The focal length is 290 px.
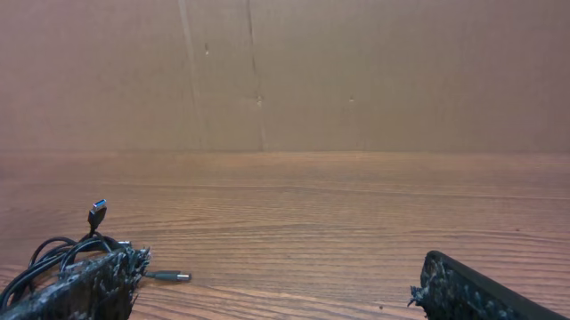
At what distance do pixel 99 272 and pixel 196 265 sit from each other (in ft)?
0.988

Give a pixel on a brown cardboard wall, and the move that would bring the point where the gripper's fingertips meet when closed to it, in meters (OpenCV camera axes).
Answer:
(356, 71), offset (0.143, -0.202, 0.460)

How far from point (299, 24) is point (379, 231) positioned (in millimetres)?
395

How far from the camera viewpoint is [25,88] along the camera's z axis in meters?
0.709

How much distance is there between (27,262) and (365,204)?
0.473 metres

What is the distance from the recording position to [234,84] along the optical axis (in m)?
0.609

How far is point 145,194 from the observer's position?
1.710 ft

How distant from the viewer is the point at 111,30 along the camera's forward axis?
2.004 ft

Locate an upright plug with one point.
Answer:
[96, 212]

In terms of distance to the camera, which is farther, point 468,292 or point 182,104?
point 182,104

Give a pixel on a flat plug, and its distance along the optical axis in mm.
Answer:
[170,276], 330 mm

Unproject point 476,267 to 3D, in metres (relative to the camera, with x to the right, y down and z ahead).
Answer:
(0.213, 0.119, 0.313)

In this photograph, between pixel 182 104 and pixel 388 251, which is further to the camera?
pixel 182 104

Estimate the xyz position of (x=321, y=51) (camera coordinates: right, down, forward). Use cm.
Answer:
(7.5, -20.6, 55.2)

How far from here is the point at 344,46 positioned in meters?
0.542

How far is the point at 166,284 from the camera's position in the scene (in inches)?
12.92

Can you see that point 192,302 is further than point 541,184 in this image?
No

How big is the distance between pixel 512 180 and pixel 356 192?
256 mm

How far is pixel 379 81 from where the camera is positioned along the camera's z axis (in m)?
0.555

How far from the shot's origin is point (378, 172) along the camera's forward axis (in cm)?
52.6
